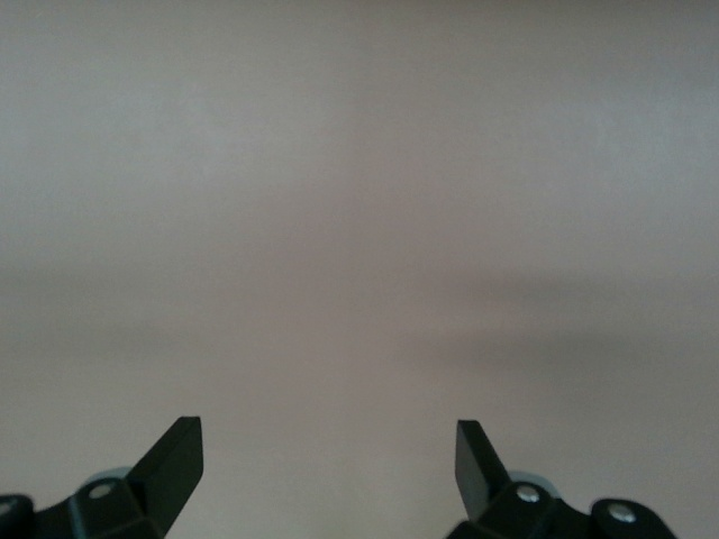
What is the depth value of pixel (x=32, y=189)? I'd say 54.5 cm.
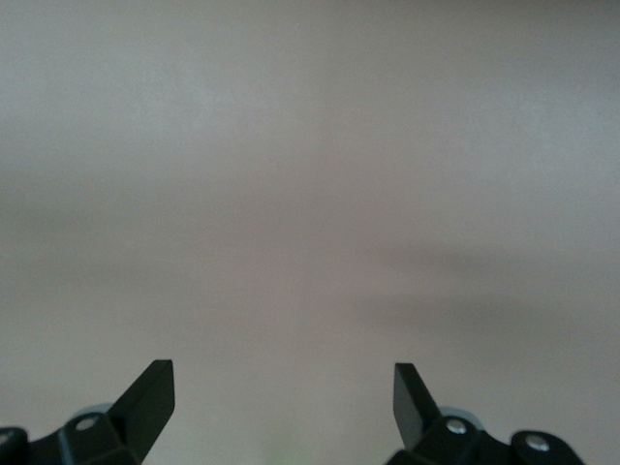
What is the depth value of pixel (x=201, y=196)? I'd say 55.8 cm.
